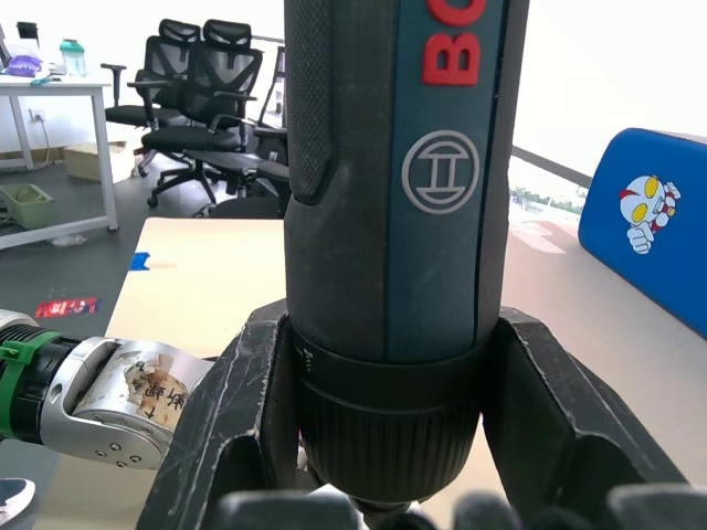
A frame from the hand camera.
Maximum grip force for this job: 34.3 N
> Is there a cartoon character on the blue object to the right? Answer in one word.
Yes
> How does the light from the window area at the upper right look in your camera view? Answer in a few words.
Very bright and overexposed
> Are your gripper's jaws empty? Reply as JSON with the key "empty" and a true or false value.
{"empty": false}
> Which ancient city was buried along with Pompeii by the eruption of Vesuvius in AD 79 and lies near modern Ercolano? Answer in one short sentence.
The city was Herculaneum.
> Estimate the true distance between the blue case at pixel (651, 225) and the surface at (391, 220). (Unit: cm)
around 61.2 cm
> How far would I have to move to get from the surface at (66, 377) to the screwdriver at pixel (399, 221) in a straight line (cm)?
around 21.0 cm
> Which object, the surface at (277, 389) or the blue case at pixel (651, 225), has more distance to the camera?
the blue case at pixel (651, 225)
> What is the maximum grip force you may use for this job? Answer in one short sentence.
The maximum grip force is 34.3 N.
